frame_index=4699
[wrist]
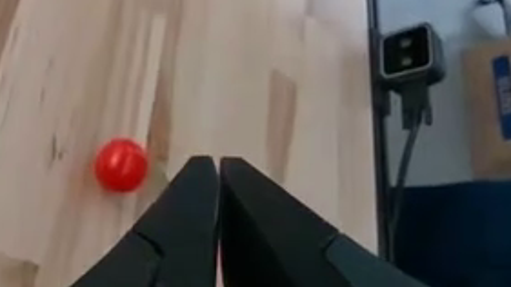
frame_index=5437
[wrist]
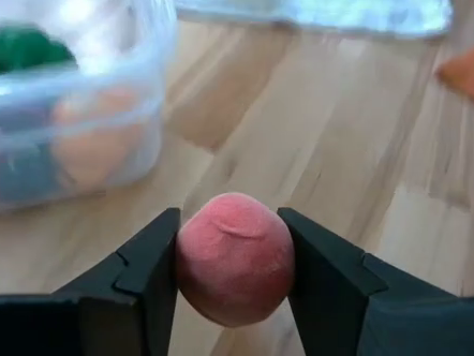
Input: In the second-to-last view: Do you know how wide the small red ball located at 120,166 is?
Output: 27 millimetres.
